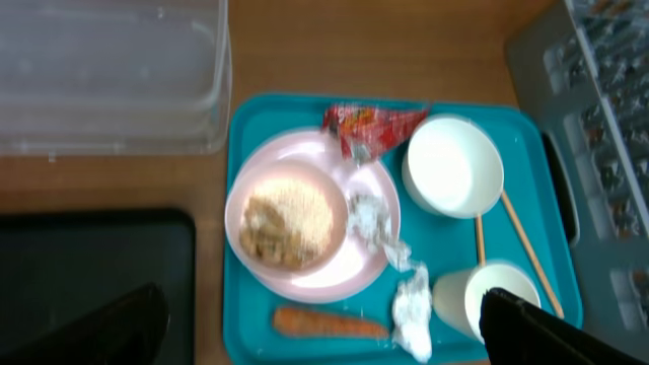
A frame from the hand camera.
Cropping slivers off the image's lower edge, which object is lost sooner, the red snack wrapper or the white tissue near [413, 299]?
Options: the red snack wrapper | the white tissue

the white tissue

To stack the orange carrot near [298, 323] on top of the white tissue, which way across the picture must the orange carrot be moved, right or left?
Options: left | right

right

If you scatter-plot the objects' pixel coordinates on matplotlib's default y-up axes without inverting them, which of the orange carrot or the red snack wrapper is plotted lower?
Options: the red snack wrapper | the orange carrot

the red snack wrapper

